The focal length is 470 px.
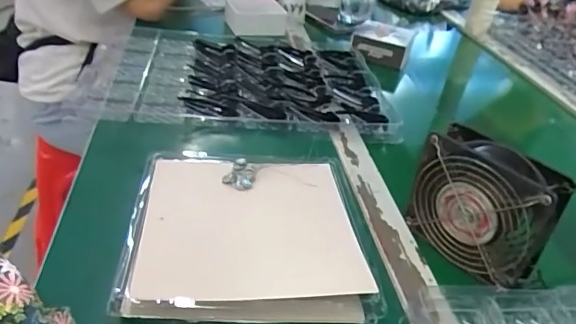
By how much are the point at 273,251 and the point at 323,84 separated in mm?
347

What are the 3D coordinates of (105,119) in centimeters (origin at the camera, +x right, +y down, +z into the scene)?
(-23.1, -5.4, 58.4)

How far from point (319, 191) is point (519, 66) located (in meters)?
0.75

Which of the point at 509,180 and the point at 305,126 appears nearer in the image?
the point at 509,180

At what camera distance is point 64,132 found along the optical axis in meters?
1.04

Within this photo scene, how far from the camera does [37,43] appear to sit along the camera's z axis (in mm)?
1023

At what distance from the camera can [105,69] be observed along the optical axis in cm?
70.3

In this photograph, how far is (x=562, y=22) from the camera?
1.30 m

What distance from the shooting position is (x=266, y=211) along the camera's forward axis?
487 mm

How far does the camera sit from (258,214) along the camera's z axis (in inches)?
19.17

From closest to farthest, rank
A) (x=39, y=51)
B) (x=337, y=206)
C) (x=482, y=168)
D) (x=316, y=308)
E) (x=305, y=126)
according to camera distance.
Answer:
(x=316, y=308)
(x=482, y=168)
(x=337, y=206)
(x=305, y=126)
(x=39, y=51)

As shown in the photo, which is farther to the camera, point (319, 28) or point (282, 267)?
point (319, 28)

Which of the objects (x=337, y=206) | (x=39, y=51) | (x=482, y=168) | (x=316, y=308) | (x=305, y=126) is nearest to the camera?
(x=316, y=308)

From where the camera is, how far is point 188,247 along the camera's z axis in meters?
0.49

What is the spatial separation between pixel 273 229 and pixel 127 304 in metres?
0.19

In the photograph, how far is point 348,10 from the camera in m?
1.21

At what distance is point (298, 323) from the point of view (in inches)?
14.34

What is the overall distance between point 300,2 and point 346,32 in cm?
12.8

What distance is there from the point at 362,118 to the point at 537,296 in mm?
327

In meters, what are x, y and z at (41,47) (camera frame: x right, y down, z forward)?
(-0.556, -0.257, 1.032)

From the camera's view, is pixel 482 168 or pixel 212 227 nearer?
pixel 482 168

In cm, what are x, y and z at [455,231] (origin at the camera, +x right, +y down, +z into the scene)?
(16.0, 6.6, 45.8)

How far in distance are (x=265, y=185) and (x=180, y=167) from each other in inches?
3.65
